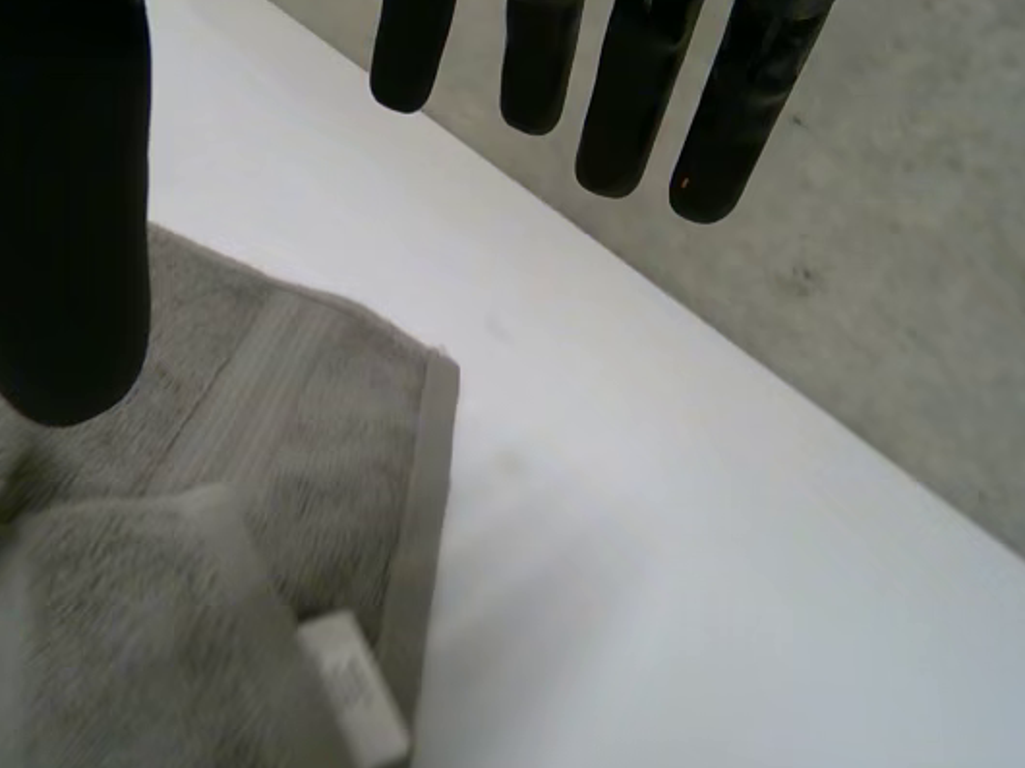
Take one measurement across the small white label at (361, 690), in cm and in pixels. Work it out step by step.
Actual span ≈ 1.7 cm
Endpoints: (330, 705), (383, 681)
Span in pixels = √((383 − 330)² + (705 − 681)²) = 58 px
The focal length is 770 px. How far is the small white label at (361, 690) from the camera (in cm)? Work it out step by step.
Distance from the camera = focal length × actual span ÷ span in pixels = 770 × 1.7 ÷ 58 = 22.6 cm
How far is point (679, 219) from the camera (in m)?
0.643
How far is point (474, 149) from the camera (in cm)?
75.4
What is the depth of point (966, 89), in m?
0.505
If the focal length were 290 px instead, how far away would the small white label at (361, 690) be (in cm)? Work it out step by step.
Distance from the camera = focal length × actual span ÷ span in pixels = 290 × 1.7 ÷ 58 = 8.5 cm
